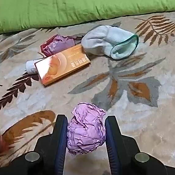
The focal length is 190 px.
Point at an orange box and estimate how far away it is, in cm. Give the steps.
Location: (64, 63)
Endpoints: (38, 76), (84, 52)
Span in pixels = √((84 - 38)² + (76 - 52)²) = 52 px
Real span ≈ 9.8 cm
Depth = focal length × real span / span in pixels = 190 × 9.8 / 52 = 35.8 cm
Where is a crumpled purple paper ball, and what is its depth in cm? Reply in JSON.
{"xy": [86, 133], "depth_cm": 11.6}
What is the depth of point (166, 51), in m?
0.325
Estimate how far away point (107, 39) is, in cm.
34.7
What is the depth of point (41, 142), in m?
0.094
